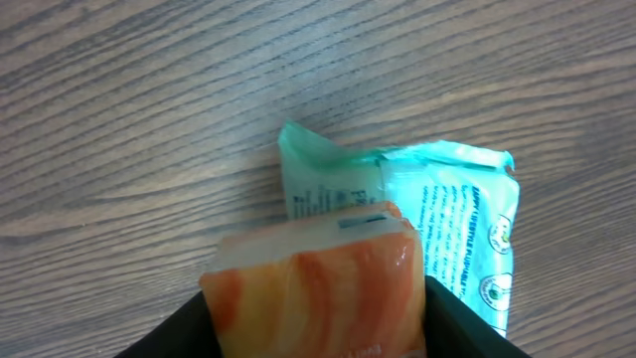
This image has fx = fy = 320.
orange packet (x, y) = column 313, row 268
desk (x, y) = column 149, row 118
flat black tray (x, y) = Not found.
